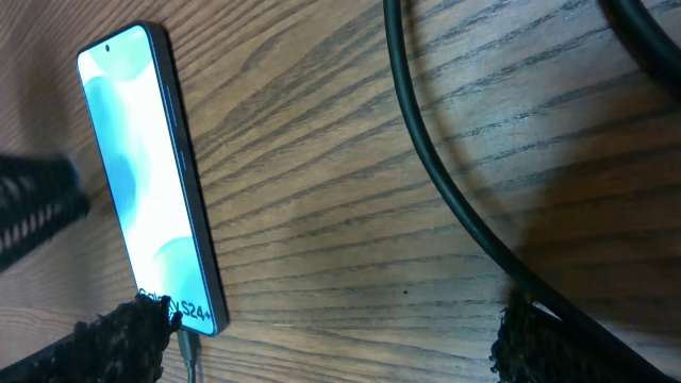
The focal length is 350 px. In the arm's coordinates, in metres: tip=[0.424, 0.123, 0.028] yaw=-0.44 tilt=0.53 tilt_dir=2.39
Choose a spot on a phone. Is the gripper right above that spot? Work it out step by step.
Phone: at (123, 63)
Spot straight below the gripper: (389, 260)
Gap right in the image ≈ -0.138 m
Gap up in the image ≈ 0.074 m
Image right, in the arm's axes = (cos(yaw), sin(yaw)) = (cos(-0.44), sin(-0.44)) = (0.905, -0.426)
Image up, in the arm's axes = (-sin(yaw), cos(yaw)) = (0.426, 0.905)
Move = gap right * image right + gap up * image up = -0.138 * (0.905, -0.426) + 0.074 * (0.426, 0.905) = (-0.093, 0.126) m
New position = tip + move = (0.424, 0.123) + (-0.093, 0.126) = (0.331, 0.249) m
Length of the move = sqrt((-0.093)^2 + 0.126^2) = 0.157 m
Lined up (within 0.02 m)? 0.157 >= 0.02, so no
